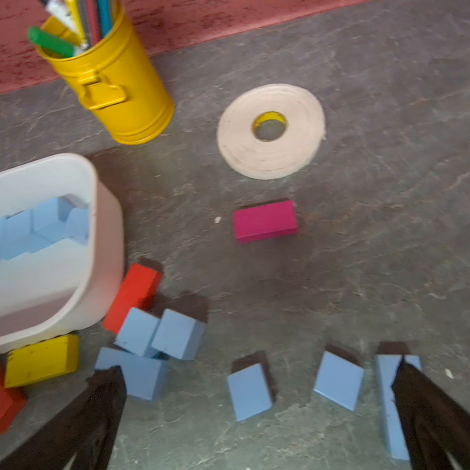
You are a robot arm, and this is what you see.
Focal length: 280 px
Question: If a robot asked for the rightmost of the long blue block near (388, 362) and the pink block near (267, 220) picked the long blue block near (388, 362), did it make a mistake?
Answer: no

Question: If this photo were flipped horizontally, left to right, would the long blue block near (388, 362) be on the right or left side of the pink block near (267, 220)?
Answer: left

